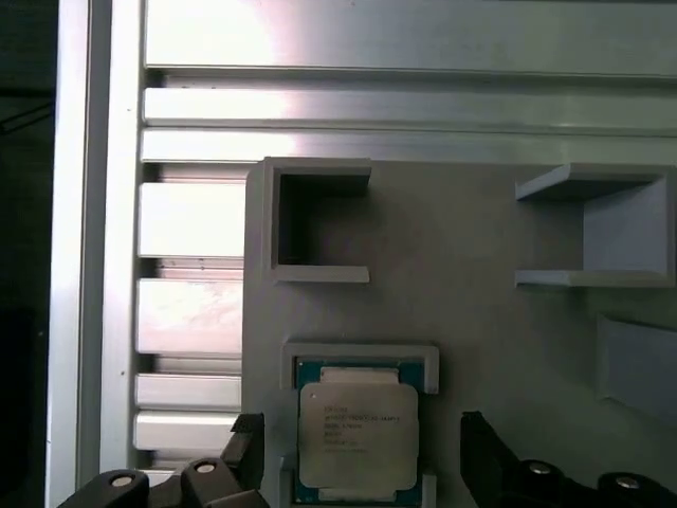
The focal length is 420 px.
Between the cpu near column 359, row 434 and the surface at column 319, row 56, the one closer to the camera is the cpu near column 359, row 434.
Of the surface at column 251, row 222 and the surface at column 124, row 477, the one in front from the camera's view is the surface at column 124, row 477.
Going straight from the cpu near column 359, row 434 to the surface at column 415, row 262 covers 68 mm.
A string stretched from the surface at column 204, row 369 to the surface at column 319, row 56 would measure 140 mm.
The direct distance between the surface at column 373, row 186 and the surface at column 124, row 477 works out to 125 mm.
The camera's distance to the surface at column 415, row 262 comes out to 167 mm.
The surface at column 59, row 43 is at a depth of 176 mm.
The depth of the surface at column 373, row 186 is 168 mm.
